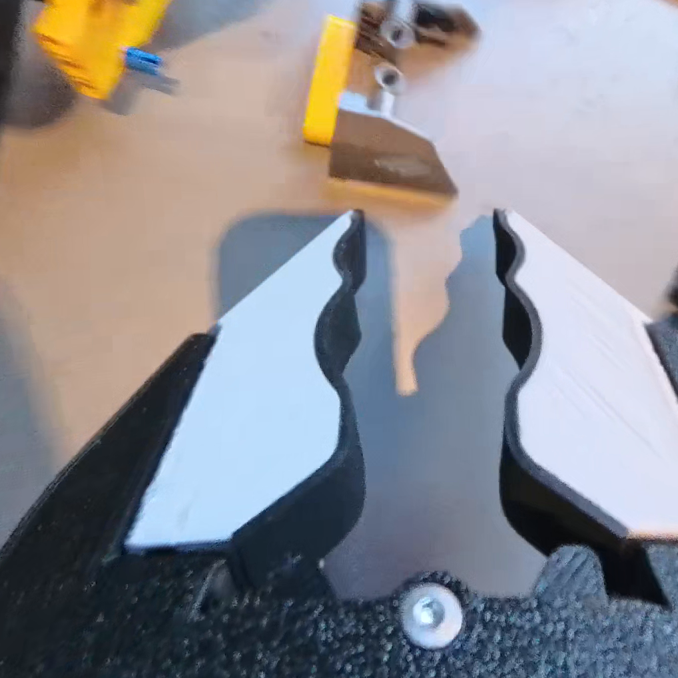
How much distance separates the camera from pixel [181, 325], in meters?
0.154
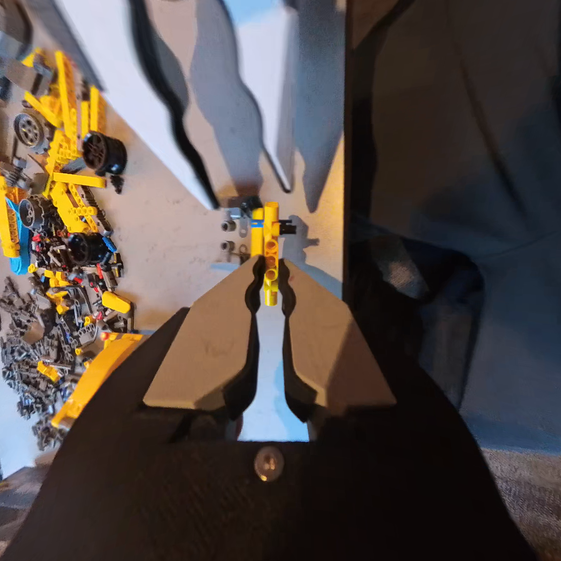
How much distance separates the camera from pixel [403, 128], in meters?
0.245
